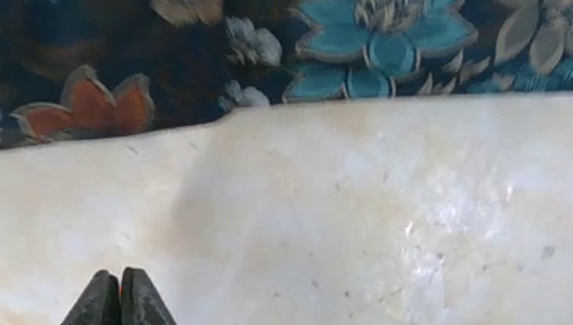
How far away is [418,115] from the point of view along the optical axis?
0.193m

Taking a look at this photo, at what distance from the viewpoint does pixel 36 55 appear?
13.5 centimetres

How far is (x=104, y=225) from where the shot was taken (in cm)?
19.4

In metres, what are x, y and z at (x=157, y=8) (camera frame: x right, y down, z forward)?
(-0.027, -0.033, 0.143)

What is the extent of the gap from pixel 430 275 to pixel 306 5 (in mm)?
81

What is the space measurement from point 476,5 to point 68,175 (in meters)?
0.116

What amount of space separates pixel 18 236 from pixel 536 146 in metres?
0.146

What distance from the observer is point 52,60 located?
0.447ft

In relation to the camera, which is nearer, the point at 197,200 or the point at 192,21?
the point at 192,21

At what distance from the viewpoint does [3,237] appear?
0.633 feet

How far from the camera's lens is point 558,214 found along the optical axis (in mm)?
197

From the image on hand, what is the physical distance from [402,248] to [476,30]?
60mm

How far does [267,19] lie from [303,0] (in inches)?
0.40

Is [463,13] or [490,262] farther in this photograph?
[490,262]

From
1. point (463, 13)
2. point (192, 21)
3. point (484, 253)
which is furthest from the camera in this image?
point (484, 253)

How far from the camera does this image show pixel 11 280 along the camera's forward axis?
0.195m

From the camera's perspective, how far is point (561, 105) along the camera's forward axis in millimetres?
194

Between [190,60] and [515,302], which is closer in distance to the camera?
[190,60]

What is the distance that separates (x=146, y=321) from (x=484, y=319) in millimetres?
121

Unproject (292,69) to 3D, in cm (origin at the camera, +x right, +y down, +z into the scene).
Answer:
(0.1, -2.4, 18.4)

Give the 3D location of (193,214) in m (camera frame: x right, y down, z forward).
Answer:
(-0.027, 0.015, 0.194)

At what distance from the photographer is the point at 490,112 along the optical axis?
193 millimetres

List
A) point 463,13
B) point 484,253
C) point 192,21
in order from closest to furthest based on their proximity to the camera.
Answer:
point 192,21 → point 463,13 → point 484,253
